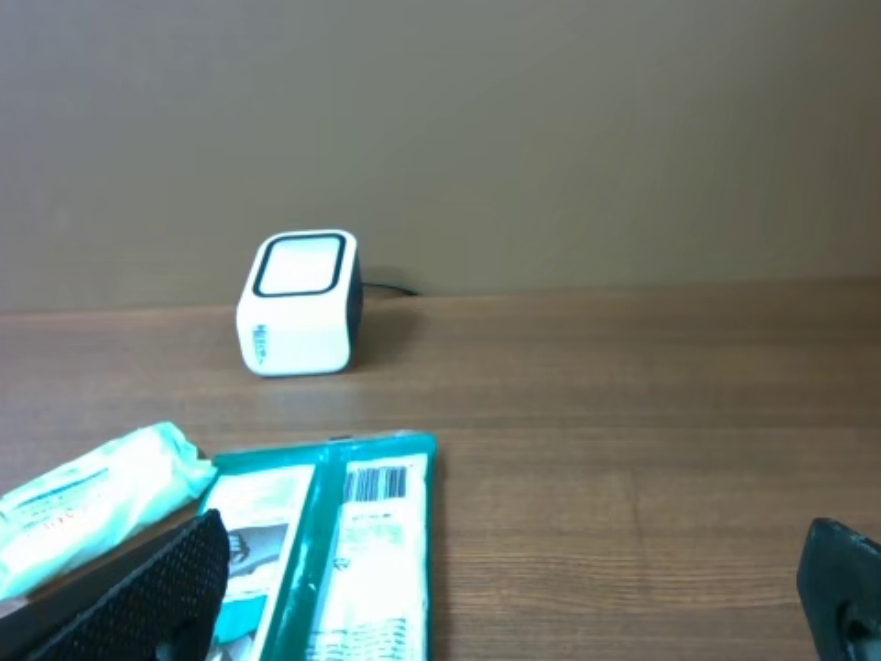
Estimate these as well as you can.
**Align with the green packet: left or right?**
Left

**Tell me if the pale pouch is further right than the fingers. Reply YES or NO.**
NO

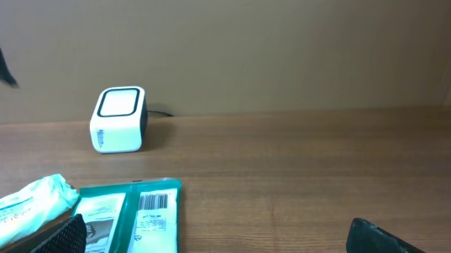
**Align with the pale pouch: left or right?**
Left

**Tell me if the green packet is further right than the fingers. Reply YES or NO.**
NO

